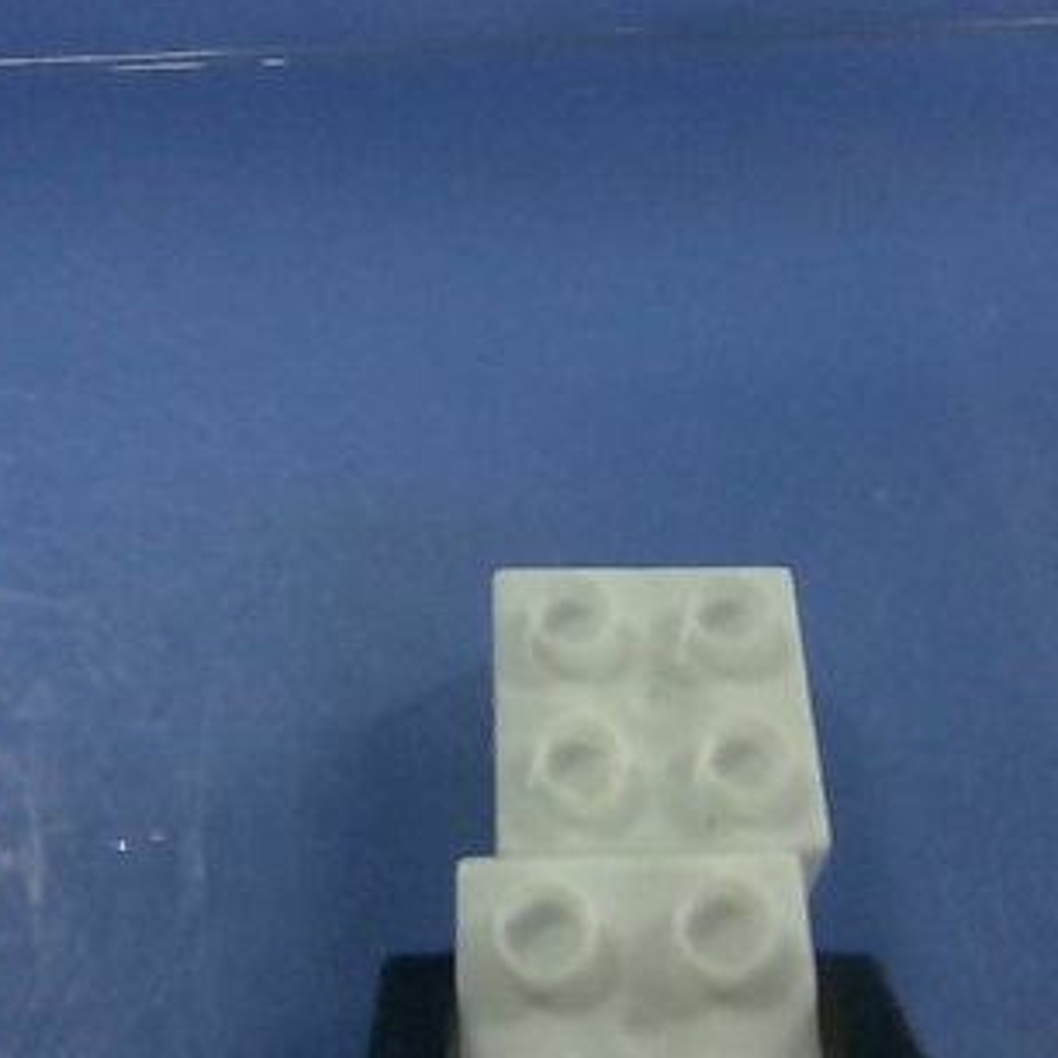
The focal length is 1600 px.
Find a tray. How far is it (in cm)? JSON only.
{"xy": [84, 250], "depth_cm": 22.1}
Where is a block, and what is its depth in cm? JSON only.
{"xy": [655, 700], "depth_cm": 15.8}
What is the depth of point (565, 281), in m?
0.221
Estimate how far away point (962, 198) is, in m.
0.233
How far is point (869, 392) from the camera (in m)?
0.211
